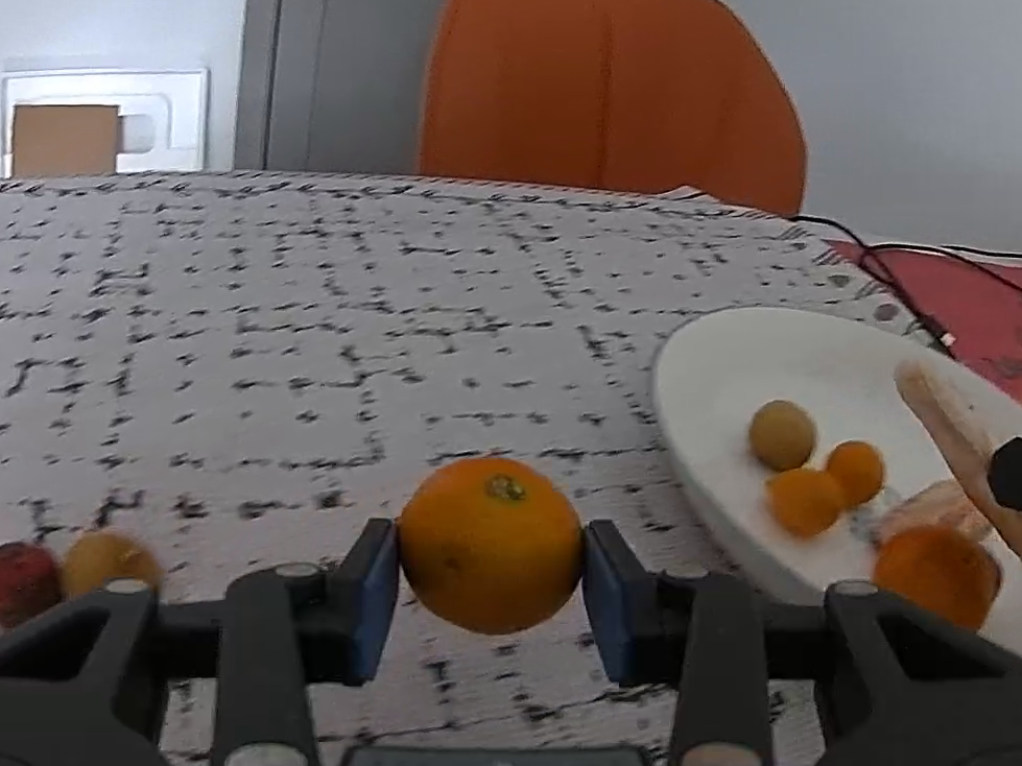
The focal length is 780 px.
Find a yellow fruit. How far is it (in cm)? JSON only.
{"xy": [488, 534], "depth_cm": 12.5}
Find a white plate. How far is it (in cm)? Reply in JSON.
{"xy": [737, 360], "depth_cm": 31.3}
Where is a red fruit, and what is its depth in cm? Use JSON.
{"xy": [18, 577], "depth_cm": 16.6}
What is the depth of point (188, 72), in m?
1.462
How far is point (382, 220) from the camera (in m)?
0.432
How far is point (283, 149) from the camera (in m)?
1.629
